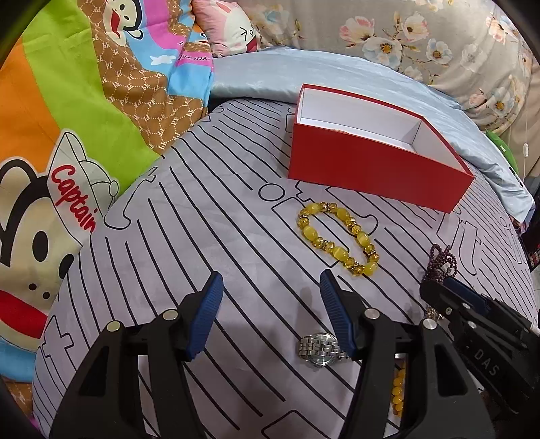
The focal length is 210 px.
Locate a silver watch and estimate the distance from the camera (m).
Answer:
(321, 344), 0.116 m

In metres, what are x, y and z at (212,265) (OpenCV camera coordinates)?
(-0.044, 0.035, 0.152)

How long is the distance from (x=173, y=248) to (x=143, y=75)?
352 millimetres

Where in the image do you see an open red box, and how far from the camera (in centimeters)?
(378, 159), 17.6 centimeters

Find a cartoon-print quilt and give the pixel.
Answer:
(68, 135)

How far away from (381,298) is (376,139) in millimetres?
274

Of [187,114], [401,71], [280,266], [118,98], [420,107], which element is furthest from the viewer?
[401,71]

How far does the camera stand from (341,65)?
0.669 m

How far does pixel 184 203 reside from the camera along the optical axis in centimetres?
18.7

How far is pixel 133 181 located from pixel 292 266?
0.701 feet

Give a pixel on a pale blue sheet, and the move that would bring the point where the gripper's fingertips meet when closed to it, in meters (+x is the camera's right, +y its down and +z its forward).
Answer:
(270, 74), offset (0.001, -0.379, 0.279)

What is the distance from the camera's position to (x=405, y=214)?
19.5 centimetres

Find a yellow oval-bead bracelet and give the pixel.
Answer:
(339, 238)

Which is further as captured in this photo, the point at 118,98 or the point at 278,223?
the point at 118,98

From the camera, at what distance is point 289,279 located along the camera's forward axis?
15.0 centimetres

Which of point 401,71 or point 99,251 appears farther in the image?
point 401,71

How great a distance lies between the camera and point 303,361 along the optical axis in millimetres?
112

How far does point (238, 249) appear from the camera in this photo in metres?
0.162

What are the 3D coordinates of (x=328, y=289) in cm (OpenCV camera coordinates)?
(3.1, 3.8, 10.5)

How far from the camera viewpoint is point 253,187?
206 millimetres

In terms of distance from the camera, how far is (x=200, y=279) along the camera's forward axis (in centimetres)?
14.4
